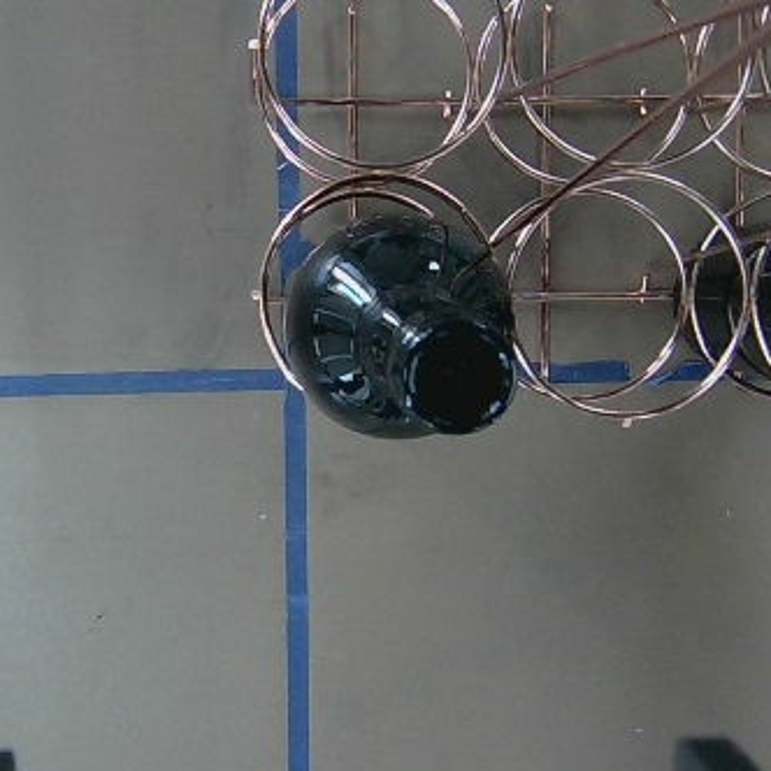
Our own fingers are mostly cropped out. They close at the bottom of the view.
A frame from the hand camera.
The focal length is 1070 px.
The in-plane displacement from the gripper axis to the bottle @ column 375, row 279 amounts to 2.2 cm to the right and 7.1 cm up.
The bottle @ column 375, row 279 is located 18.3 cm from the end effector's fingertips.
